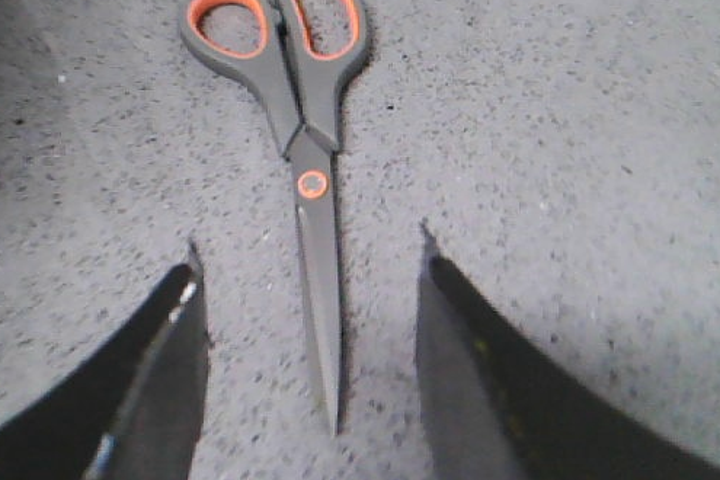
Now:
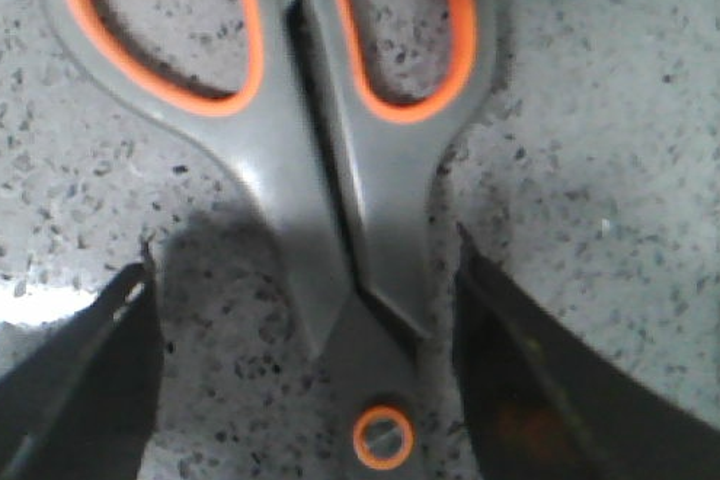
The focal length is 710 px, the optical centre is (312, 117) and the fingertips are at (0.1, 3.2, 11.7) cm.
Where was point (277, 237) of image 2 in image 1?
[267, 104]
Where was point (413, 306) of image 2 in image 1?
[330, 134]
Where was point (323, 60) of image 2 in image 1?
[291, 41]
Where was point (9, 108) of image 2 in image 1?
[177, 57]
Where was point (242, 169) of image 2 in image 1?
[255, 78]
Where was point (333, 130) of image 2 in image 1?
[295, 67]
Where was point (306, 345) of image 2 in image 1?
[279, 148]
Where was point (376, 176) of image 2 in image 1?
[312, 80]
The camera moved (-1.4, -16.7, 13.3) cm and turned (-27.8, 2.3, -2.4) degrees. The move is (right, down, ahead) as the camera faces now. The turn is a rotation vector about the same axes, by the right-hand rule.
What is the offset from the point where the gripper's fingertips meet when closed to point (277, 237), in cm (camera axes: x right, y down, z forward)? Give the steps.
In image 1: (267, 104)
Lens distortion: small
With the camera's turn undone = (267, 104) rotated by (27.8, -2.3, 2.4) degrees = (238, -278)
Parallax in y = -278 - 237 = -515 px
Pixels from centre = -278 - 117 = -395 px
Depth = (focal length · move down - pixels from centre · move ahead) / parallax = (710 · (-16.7) - (-395) · 13.3) / (-515) = (-11857 - (-5253.5)) / (-515) = -6603.5 / (-515) = 12.8 cm
Right of the camera = (x - centre x) · depth / focal length = (277 - 312) · 12.8 / 710 = -0.6 cm
Down from the camera = (y - centre y) · depth / focal length = (237 - 117) · 12.8 / 710 = 2.2 cm
Offset = (right, down, depth) - fingertips = (-0.6, 2.2, 12.8) - (0.1, 3.2, 11.7) = (-0.7, -1.0, 1.1) cm
Between the fingers? maybe
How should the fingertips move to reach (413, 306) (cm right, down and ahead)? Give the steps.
In image 1: (330, 134)
Lens distortion: small
With the camera's turn undone = (330, 134) rotated by (27.8, -2.3, 2.4) degrees = (308, -236)
Parallax in y = -236 - 306 = -542 px
Pixels from centre = -236 - 117 = -353 px
Depth = (focal length · move down - pixels from centre · move ahead) / parallax = (710 · (-16.7) - (-353) · 13.3) / (-542) = (-11857 - (-4694.9)) / (-542) = -7162.1 / (-542) = 13.2 cm
Right of the camera = (x - centre x) · depth / focal length = (413 - 312) · 13.2 / 710 = 1.9 cm
Down from the camera = (y - centre y) · depth / focal length = (306 - 117) · 13.2 / 710 = 3.5 cm
Offset = (right, down, depth) - fingertips = (1.9, 3.5, 13.2) - (0.1, 3.2, 11.7) = (1.8, 0.3, 1.5) cm
Between the fingers? maybe
